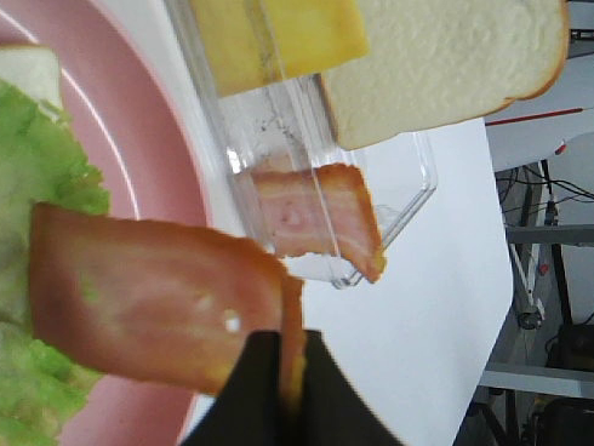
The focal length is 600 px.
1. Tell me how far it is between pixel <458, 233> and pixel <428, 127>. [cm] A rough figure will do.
23 centimetres.
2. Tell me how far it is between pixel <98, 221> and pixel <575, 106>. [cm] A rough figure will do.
164 centimetres.
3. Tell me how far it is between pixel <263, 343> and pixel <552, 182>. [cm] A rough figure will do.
344 centimetres.
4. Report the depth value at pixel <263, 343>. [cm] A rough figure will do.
11 centimetres.
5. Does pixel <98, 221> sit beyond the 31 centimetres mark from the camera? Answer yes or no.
No.
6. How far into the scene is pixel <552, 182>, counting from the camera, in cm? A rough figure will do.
326 centimetres.
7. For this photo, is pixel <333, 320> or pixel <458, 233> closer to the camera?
Pixel <333, 320>.
